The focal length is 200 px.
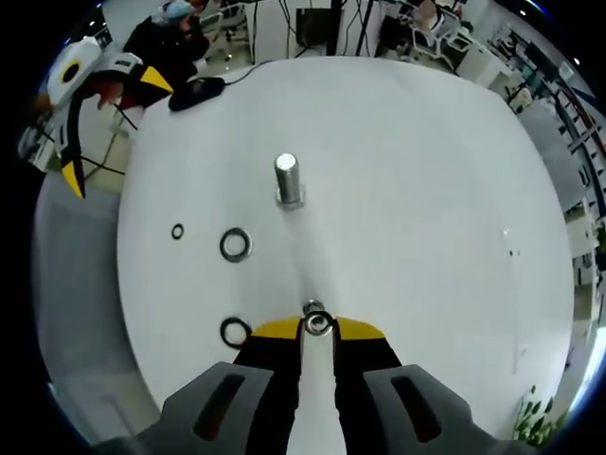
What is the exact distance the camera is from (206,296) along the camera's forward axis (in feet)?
0.58

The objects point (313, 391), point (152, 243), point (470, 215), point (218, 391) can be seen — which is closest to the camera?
point (218, 391)

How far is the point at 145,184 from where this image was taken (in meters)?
0.21

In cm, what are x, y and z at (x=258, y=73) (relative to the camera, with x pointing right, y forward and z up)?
(-9.3, 27.4, 28.9)

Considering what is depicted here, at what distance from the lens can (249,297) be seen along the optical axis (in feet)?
0.59

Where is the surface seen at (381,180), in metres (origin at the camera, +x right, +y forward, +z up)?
(0.083, 0.218, 0.060)

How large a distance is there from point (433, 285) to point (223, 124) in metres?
0.34

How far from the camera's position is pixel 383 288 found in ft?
0.61

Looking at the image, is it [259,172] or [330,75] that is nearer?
[259,172]

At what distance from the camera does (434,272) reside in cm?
18.9

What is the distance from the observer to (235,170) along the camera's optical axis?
216mm

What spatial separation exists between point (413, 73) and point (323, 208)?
1.334 feet

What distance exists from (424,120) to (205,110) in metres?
0.35

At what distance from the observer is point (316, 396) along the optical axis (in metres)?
0.15

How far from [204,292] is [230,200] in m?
0.10

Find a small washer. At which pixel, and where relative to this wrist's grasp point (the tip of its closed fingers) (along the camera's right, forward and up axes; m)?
[318,323], offset (0.002, -0.003, 0.002)

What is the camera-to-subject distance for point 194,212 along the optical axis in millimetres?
201

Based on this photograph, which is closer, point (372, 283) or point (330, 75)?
point (372, 283)
